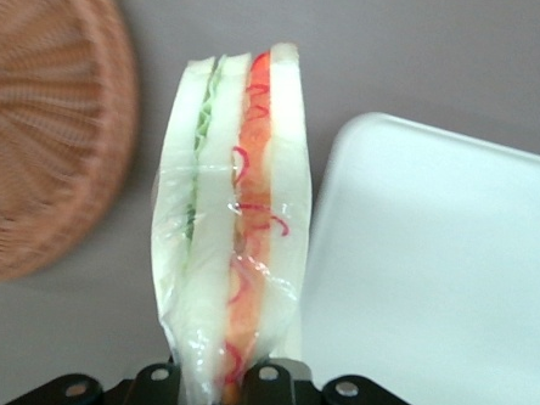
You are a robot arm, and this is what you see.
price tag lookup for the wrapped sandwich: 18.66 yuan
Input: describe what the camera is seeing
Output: A black gripper is at a plastic-wrapped sandwich held upright over a grey surface, with a brown woven basket to the left and a white tray to the right.
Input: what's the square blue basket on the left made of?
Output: It's brown and rounded rather than square and blue, and it looks like woven wicker.
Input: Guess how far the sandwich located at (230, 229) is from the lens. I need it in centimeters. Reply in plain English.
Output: It's about 14.5 centimeters away.
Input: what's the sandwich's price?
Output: The sandwich's price is 18.66 yuan.
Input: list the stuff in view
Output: A wrapped sandwich, a brown woven basket, a white tray and the black gripper fingers.
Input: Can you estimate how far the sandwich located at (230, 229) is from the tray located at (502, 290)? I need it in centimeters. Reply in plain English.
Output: Just about 35.1 centimeters.
